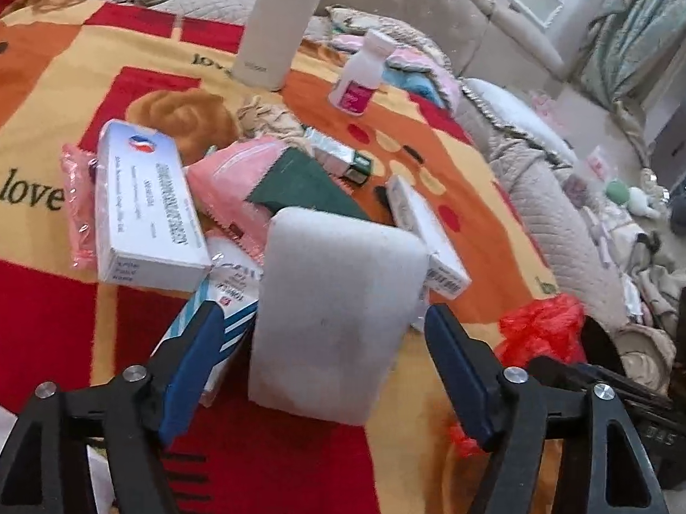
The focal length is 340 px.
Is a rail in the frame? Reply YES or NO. NO.
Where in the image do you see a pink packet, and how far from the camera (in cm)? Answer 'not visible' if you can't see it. [226, 181], 17 cm
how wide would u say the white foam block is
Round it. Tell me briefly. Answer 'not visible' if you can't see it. Edge to edge, the white foam block spans 6 cm.
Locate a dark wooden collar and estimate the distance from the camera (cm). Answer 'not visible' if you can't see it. not visible
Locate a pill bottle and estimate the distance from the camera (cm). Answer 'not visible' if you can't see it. [359, 75], 36 cm
